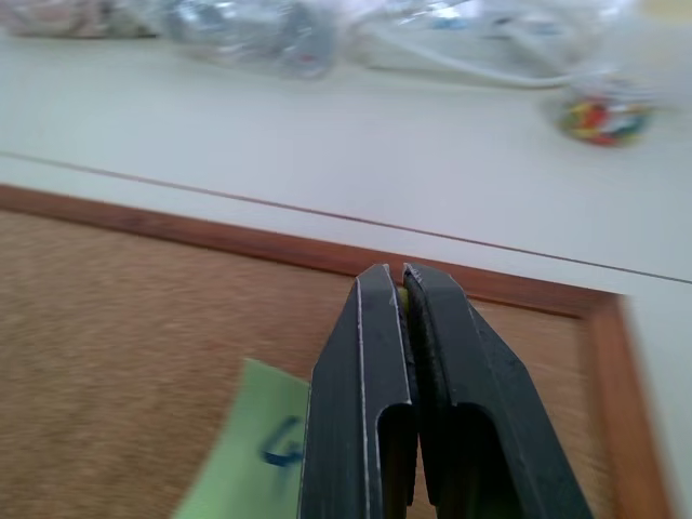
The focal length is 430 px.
**What distance is there between the surface at (625, 471) and the surface at (148, 275)? (Unit: inches) Return JSON.**
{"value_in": 7.6}

**distance camera the surface at (625, 471)
(Unit: inches) Return JSON.**
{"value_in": 5.1}

**Where along the depth axis is the surface at (511, 354), counting from the camera? (Unit: inches) Return JSON.**
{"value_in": 2.6}

**Okay, the surface at (611, 408) versus the surface at (148, 275): which one's closer to the camera? Return JSON.**
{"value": "surface at (611, 408)"}

**What is the direct line distance between the surface at (229, 332) and the surface at (611, 408)? (Unit: inches) Return JSON.**
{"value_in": 5.6}

